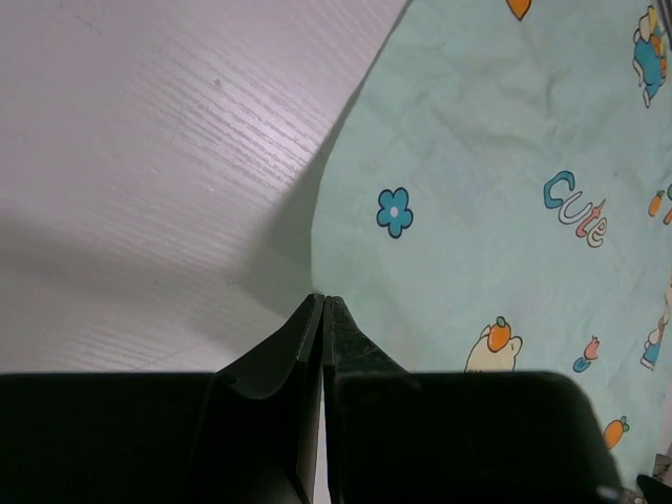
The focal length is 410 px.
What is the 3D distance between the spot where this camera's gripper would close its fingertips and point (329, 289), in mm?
38

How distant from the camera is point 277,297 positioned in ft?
0.572

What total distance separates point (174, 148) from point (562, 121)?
223 millimetres

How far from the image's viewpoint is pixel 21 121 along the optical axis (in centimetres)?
11.3

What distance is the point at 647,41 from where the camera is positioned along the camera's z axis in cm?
27.4

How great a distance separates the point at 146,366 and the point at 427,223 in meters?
0.144

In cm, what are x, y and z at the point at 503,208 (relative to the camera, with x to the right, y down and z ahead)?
(9.6, -2.9, 23.9)

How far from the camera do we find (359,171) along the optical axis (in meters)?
0.180

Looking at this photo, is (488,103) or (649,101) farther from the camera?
(649,101)

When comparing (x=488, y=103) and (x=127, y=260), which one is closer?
(x=127, y=260)

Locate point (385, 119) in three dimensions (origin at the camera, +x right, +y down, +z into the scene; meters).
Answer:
(0.021, -0.061, 0.180)

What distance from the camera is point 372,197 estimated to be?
188 millimetres

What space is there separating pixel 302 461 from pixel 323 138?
127mm

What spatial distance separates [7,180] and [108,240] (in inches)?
1.21

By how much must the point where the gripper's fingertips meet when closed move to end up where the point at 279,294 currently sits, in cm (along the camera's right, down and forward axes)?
(-1.9, -0.1, 2.5)

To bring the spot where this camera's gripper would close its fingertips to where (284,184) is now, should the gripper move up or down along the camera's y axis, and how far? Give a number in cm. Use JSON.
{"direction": "up", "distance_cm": 4.5}

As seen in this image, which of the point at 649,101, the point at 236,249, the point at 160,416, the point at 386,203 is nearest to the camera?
the point at 160,416

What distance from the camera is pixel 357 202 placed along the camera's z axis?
18.5 cm

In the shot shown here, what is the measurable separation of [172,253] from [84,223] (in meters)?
0.029

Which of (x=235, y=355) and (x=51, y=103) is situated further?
(x=235, y=355)

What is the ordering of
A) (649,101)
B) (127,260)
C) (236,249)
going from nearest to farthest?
1. (127,260)
2. (236,249)
3. (649,101)

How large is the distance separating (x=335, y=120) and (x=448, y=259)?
0.339ft

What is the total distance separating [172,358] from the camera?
156mm

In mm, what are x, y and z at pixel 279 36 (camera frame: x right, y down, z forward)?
(-21, -79, 146)

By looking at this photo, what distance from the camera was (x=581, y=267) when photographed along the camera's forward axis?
11.99 inches

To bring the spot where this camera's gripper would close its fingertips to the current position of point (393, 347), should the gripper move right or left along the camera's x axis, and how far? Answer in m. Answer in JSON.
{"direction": "right", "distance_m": 0.035}

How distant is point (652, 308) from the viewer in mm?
404
